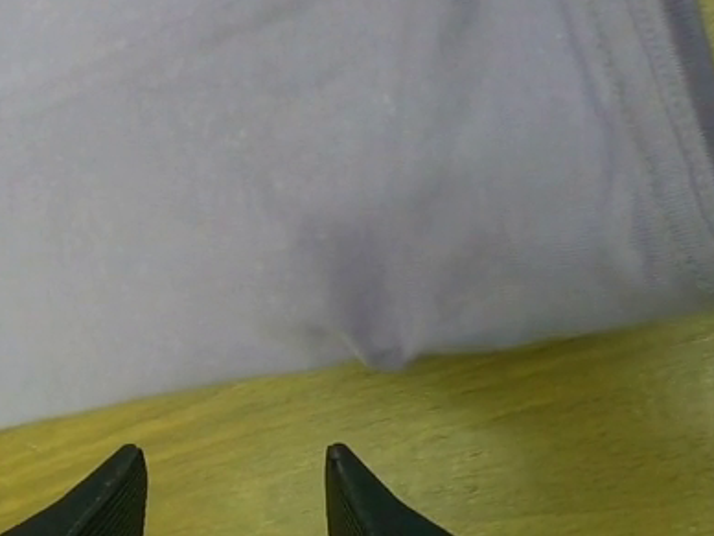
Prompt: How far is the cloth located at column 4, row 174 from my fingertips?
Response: 5.3 in away.

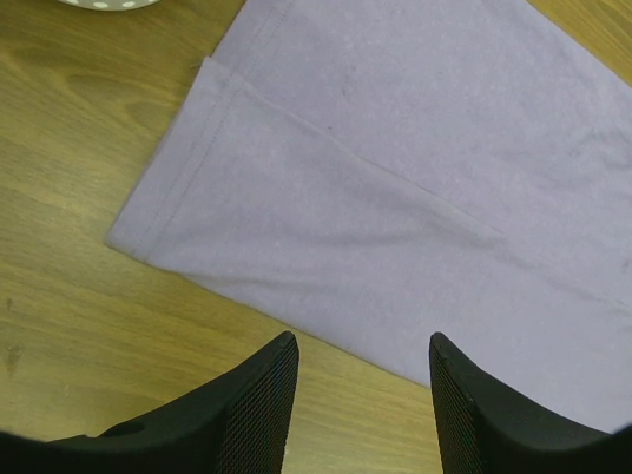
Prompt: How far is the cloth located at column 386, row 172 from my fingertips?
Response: 6.3 in away.

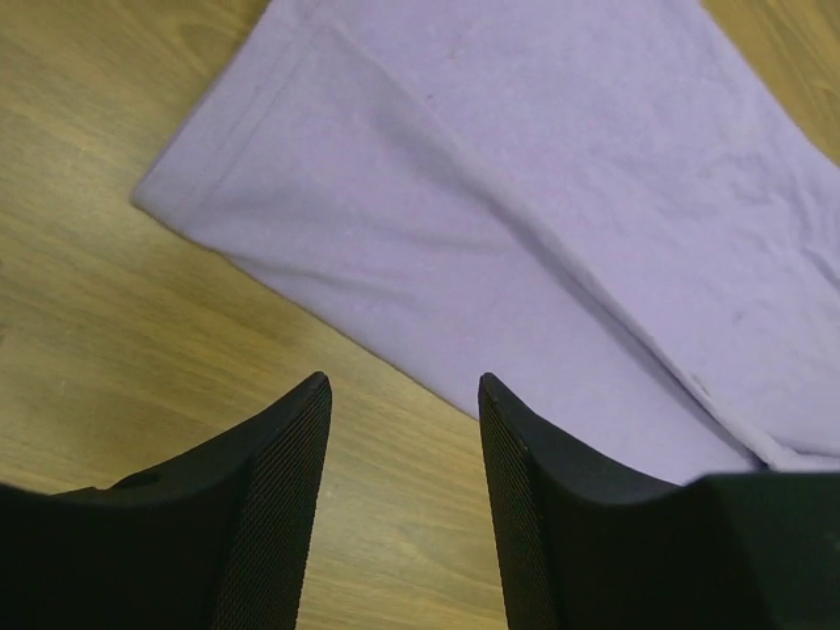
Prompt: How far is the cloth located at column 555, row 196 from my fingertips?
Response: 6.6 in away.

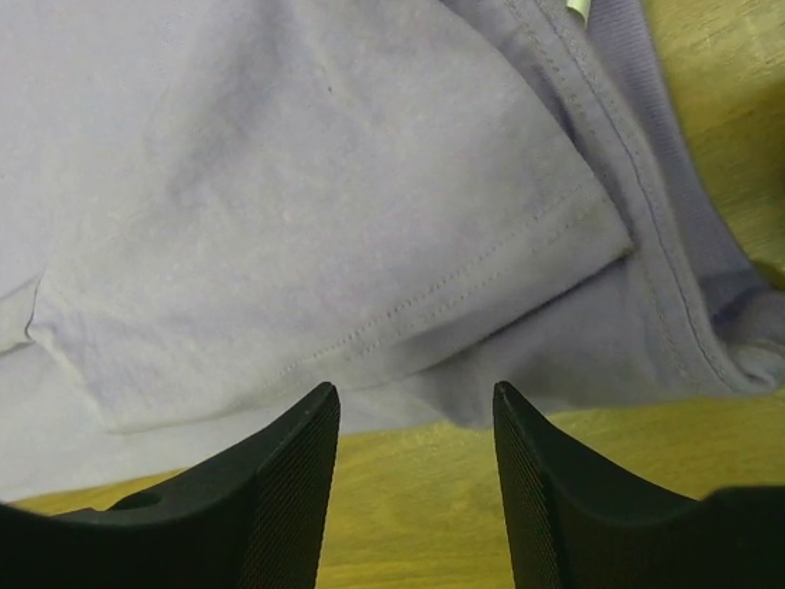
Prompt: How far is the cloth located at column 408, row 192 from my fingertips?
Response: 2.2 in away.

